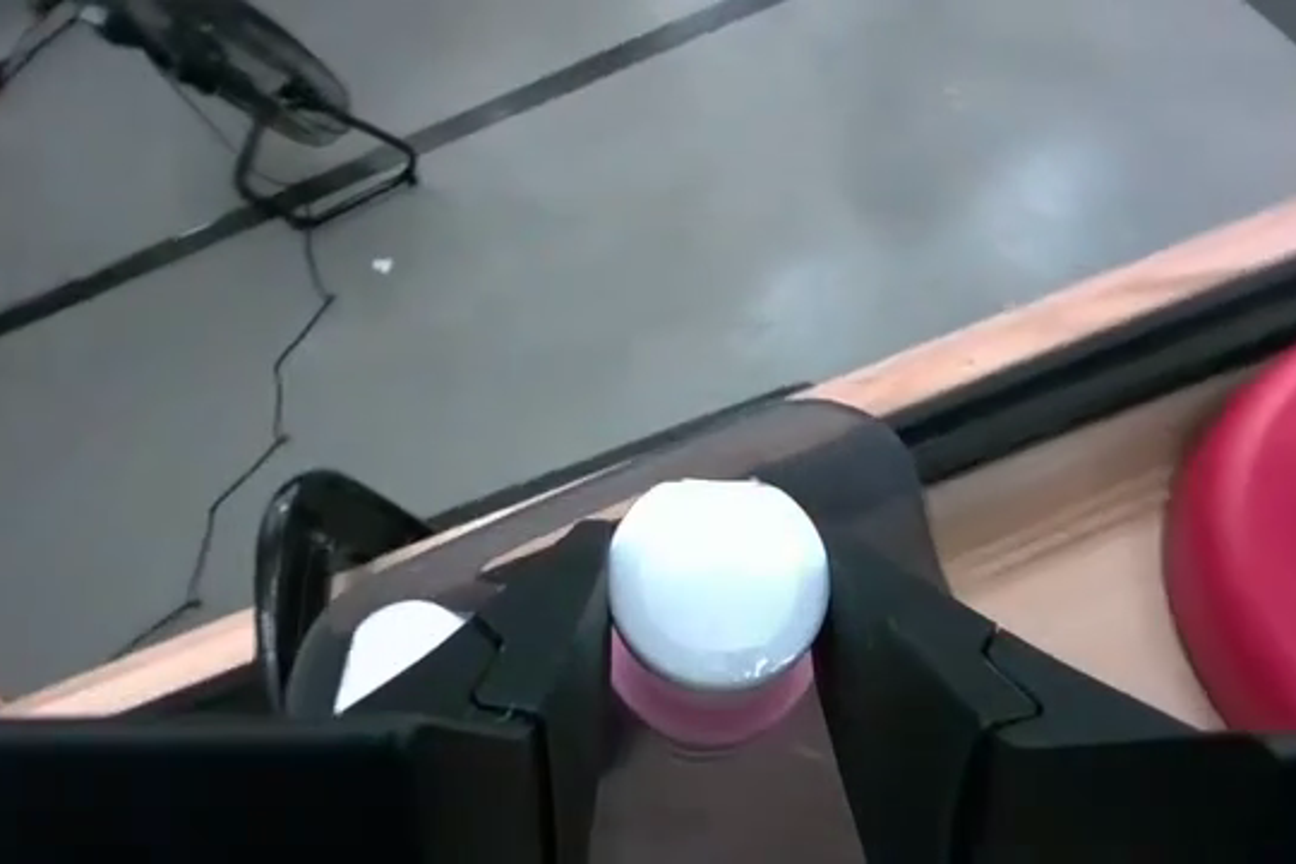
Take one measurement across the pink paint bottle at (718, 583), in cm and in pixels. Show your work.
Actual size ≈ 3.4 cm
Edges: (718, 481), (718, 745)
Size in pixels = 745 − 481 = 264 px
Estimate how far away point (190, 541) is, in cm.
133.9
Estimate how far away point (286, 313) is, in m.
1.512
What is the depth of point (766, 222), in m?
1.336
